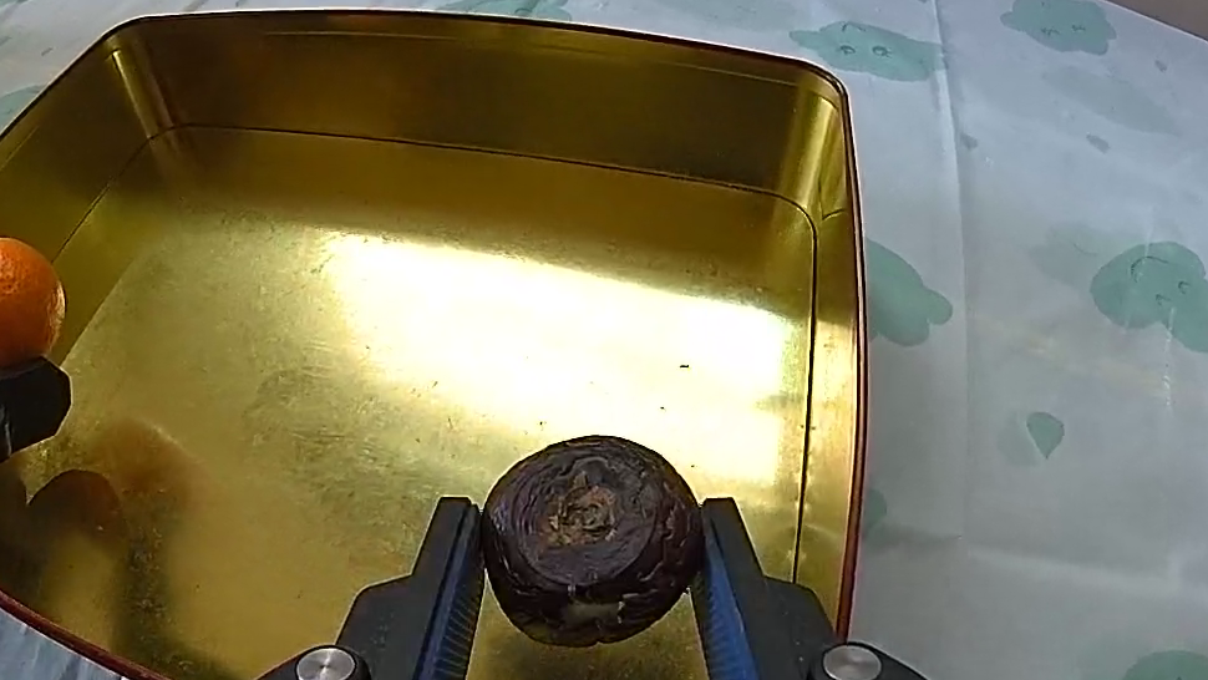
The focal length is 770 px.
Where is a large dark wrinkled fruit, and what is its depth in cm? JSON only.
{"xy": [590, 527], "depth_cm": 10.9}
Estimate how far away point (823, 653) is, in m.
0.079
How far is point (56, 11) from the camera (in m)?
0.340
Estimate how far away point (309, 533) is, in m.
0.161
